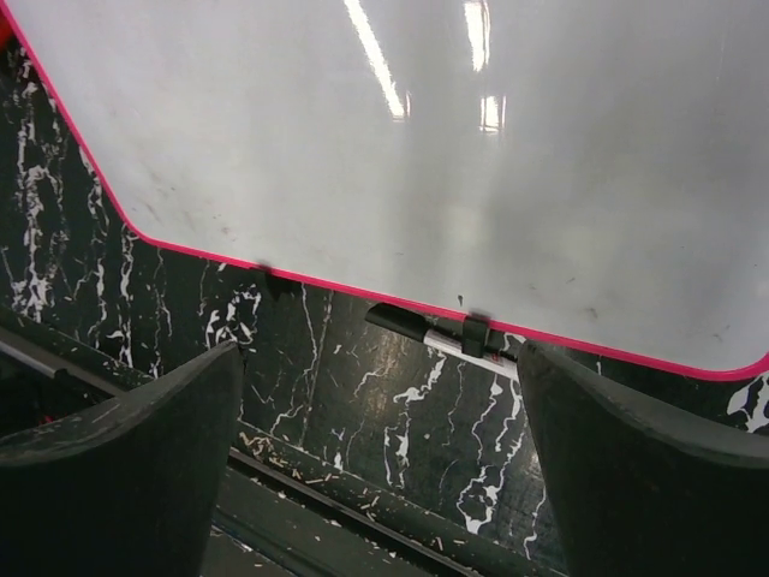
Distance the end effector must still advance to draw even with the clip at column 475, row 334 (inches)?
approx. 2.7 inches

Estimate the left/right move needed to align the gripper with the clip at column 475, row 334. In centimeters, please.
right by 4.9 centimeters

